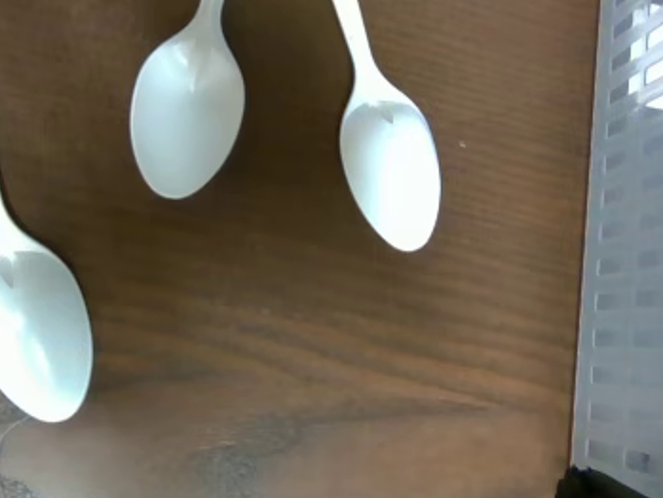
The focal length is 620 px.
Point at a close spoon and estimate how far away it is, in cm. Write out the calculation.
Location: (187, 103)
Opposite edges: (141, 70), (238, 70)
Apparent span = 238 − 141 = 97 px
True span ≈ 3.3 cm
Distance = focal length × true span ÷ apparent span = 620 × 3.3 ÷ 97 = 21.1 cm
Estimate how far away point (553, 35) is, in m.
0.251
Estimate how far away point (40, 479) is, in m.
0.202
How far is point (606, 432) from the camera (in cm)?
22.0
